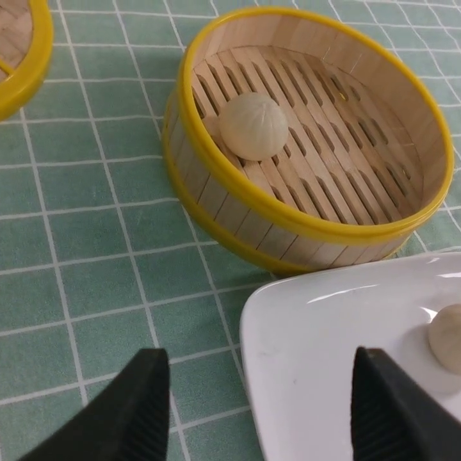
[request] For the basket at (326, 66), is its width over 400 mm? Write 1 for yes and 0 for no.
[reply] 0
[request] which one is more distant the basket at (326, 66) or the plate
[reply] basket
